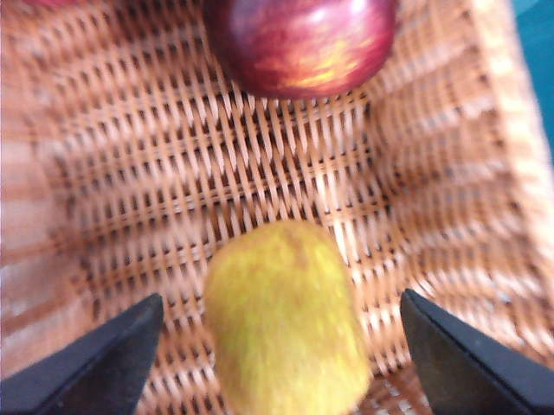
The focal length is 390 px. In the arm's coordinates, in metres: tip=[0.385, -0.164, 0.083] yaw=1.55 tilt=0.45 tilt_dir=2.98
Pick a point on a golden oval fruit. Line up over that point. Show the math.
Golden oval fruit: pixel (286, 321)
Where the gripper would land: (286, 302)
Error right in the image ≈ -0.001 m
Error up in the image ≈ -0.004 m
Image right, in the arm's axes = (cos(yaw), sin(yaw)) = (cos(1.55), sin(1.55)) = (0.021, 1.000)
Image up, in the arm's axes = (-sin(yaw), cos(yaw)) = (-1.000, 0.021)
Move = error right * image right + error up * image up = -0.001 * (0.021, 1.000) + (-0.004) * (-1.000, 0.021) = (0.004, -0.001) m
Goal = tip + move = (0.385, -0.164) + (0.004, -0.001) = (0.389, -0.165) m
Distance to move = sqrt(0.004^2 + (-0.001)^2) = 0.004 m
Lined up before moving (within 0.02 m)? 0.004 < 0.02, so yes
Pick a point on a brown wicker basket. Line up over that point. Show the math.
Brown wicker basket: pixel (131, 156)
Where the gripper would land: (286, 302)
Error right in the image ≈ -0.061 m
Error up in the image ≈ 0.055 m
Image right, in the arm's axes = (cos(yaw), sin(yaw)) = (cos(1.55), sin(1.55)) = (0.021, 1.000)
Image up, in the arm's axes = (-sin(yaw), cos(yaw)) = (-1.000, 0.021)
Move = error right * image right + error up * image up = -0.061 * (0.021, 1.000) + 0.055 * (-1.000, 0.021) = (-0.056, -0.060) m
Goal = tip + move = (0.385, -0.164) + (-0.056, -0.060) = (0.329, -0.224) m
Distance to move = sqrt((-0.056)^2 + (-0.060)^2) = 0.082 m
Lined up before moving (within 0.02 m)? 0.082 >= 0.02, so no
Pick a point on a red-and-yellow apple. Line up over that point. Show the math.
Red-and-yellow apple: pixel (299, 39)
Where the gripper would land: (286, 302)
Error right in the image ≈ 0.003 m
Error up in the image ≈ 0.080 m
Image right, in the arm's axes = (cos(yaw), sin(yaw)) = (cos(1.55), sin(1.55)) = (0.021, 1.000)
Image up, in the arm's axes = (-sin(yaw), cos(yaw)) = (-1.000, 0.021)
Move = error right * image right + error up * image up = 0.003 * (0.021, 1.000) + 0.080 * (-1.000, 0.021) = (-0.080, 0.005) m
Goal = tip + move = (0.385, -0.164) + (-0.080, 0.005) = (0.305, -0.159) m
Distance to move = sqrt((-0.080)^2 + 0.005^2) = 0.080 m
Lined up before moving (within 0.02 m)? 0.080 >= 0.02, so no
